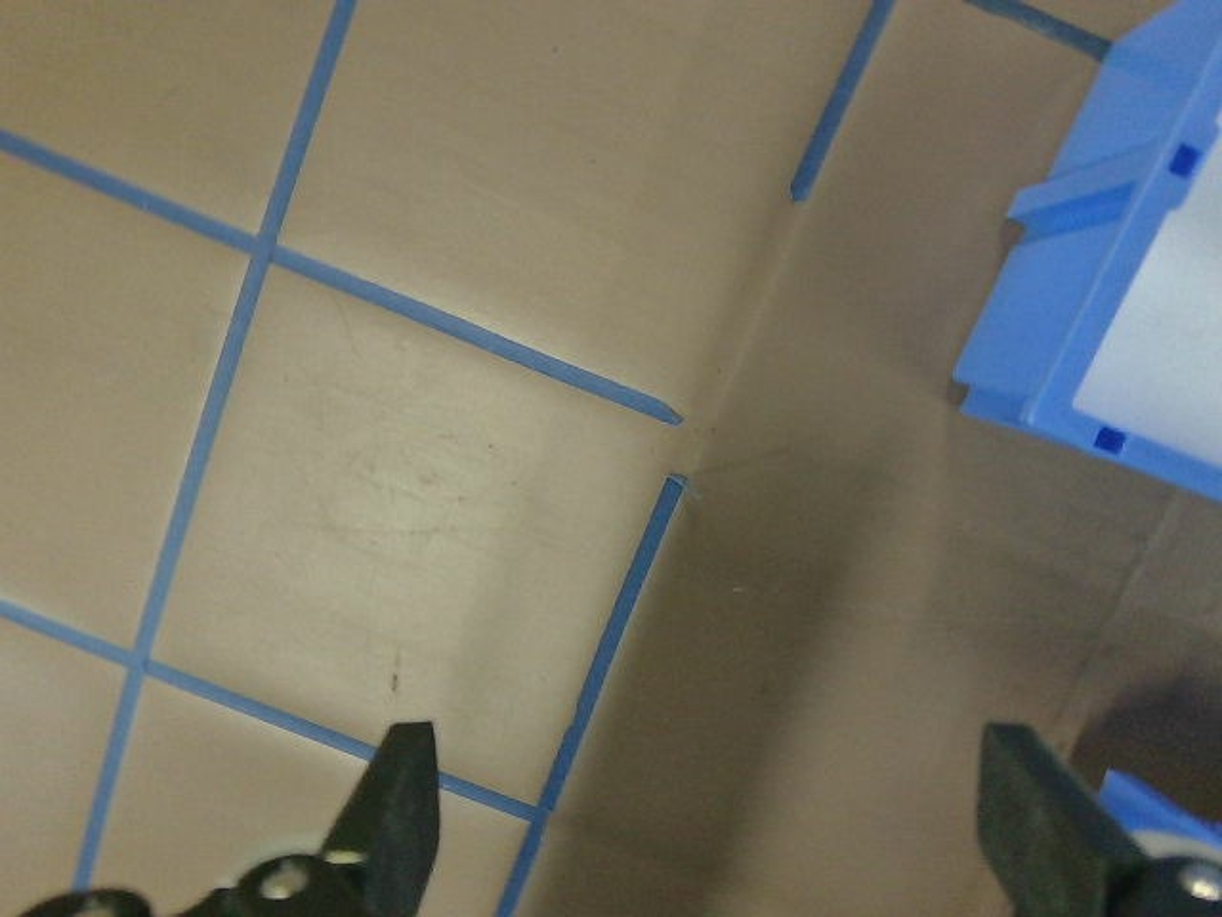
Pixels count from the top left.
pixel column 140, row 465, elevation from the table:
0 mm.
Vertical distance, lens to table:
451 mm.
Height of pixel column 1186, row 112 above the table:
126 mm.
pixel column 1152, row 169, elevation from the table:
122 mm.
